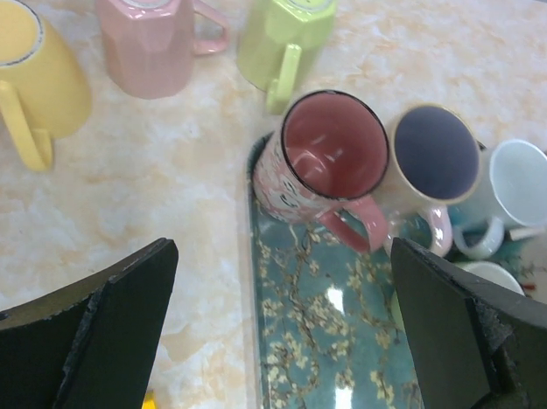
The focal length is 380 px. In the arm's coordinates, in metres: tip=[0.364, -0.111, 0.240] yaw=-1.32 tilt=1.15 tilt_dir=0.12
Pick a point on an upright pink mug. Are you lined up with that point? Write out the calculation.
Upright pink mug: pixel (326, 160)
Going straight down, the gripper lands at: (218, 279)
Offset right in the image ~ 0.095 m
Offset up in the image ~ 0.113 m
Image right, in the arm's axes = (cos(yaw), sin(yaw)) = (cos(-1.32), sin(-1.32)) = (0.248, -0.969)
Image up, in the arm's axes = (-sin(yaw), cos(yaw)) = (0.969, 0.248)
Move = offset right * image right + offset up * image up = 0.095 * (0.248, -0.969) + 0.113 * (0.969, 0.248) = (0.133, -0.064) m
New position = tip + move = (0.364, -0.111) + (0.133, -0.064) = (0.497, -0.175) m
Distance to move = sqrt(0.133**2 + (-0.064)**2) = 0.148 m
Lined up (within 0.02 m)? 0.148 >= 0.02, so no
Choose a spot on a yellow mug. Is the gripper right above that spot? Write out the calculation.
Yellow mug: pixel (10, 60)
Going straight down, the gripper lands at: (218, 279)
Offset right in the image ~ -0.157 m
Offset up in the image ~ 0.134 m
Image right, in the arm's axes = (cos(yaw), sin(yaw)) = (cos(-1.32), sin(-1.32)) = (0.248, -0.969)
Image up, in the arm's axes = (-sin(yaw), cos(yaw)) = (0.969, 0.248)
Move = offset right * image right + offset up * image up = -0.157 * (0.248, -0.969) + 0.134 * (0.969, 0.248) = (0.091, 0.185) m
New position = tip + move = (0.364, -0.111) + (0.091, 0.185) = (0.455, 0.074) m
Distance to move = sqrt(0.091**2 + 0.185**2) = 0.206 m
Lined up (within 0.02 m)? 0.206 >= 0.02, so no
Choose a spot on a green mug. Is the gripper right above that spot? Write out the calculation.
Green mug: pixel (291, 25)
Going straight down, the gripper lands at: (218, 279)
Offset right in the image ~ 0.040 m
Offset up in the image ~ 0.204 m
Image right, in the arm's axes = (cos(yaw), sin(yaw)) = (cos(-1.32), sin(-1.32)) = (0.248, -0.969)
Image up, in the arm's axes = (-sin(yaw), cos(yaw)) = (0.969, 0.248)
Move = offset right * image right + offset up * image up = 0.040 * (0.248, -0.969) + 0.204 * (0.969, 0.248) = (0.208, 0.012) m
New position = tip + move = (0.364, -0.111) + (0.208, 0.012) = (0.572, -0.099) m
Distance to move = sqrt(0.208**2 + 0.012**2) = 0.208 m
Lined up (within 0.02 m)? 0.208 >= 0.02, so no
